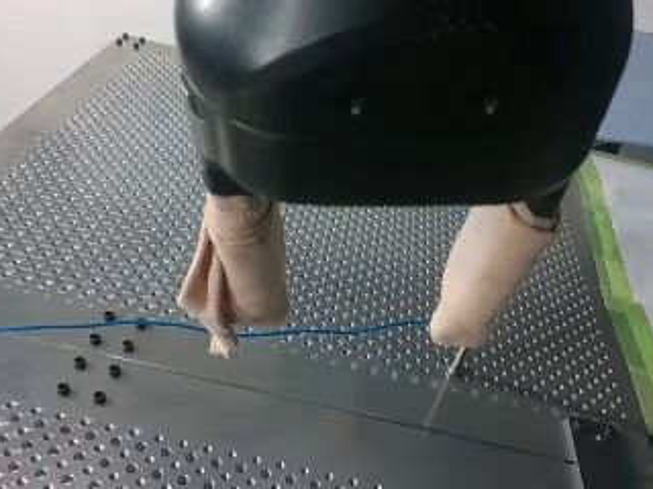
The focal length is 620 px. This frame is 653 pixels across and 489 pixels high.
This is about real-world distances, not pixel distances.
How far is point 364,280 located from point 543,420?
0.782 ft

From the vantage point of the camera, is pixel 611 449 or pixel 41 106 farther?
pixel 41 106

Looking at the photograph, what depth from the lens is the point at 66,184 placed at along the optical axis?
74.0cm

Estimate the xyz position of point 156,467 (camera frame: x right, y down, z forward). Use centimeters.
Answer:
(-13.1, 17.2, 47.4)

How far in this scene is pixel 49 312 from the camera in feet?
1.90

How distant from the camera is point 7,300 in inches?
22.88

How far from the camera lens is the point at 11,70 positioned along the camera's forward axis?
67.27 inches

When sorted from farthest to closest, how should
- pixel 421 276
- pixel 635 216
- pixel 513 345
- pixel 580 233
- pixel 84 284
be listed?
pixel 635 216, pixel 580 233, pixel 421 276, pixel 513 345, pixel 84 284

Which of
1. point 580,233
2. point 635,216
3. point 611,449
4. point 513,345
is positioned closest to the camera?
point 611,449

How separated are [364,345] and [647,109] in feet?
2.92

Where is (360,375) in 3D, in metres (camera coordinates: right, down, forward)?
(0.032, 0.125, 0.586)

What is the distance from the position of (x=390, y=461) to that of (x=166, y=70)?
30.49 inches

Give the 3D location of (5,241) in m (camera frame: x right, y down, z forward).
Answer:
(-0.330, -0.003, 0.644)

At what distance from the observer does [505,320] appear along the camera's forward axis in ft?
2.26

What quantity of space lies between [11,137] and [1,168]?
71 mm

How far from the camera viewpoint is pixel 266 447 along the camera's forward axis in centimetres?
50.5

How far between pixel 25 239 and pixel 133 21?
1.10 meters

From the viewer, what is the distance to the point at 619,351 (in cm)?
68.3

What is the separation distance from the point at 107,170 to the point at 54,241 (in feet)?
0.49

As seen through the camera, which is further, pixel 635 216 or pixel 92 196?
pixel 635 216

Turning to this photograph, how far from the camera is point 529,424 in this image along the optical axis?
0.58 m

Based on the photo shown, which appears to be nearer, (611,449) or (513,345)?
(611,449)

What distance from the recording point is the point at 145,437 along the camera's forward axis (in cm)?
49.3
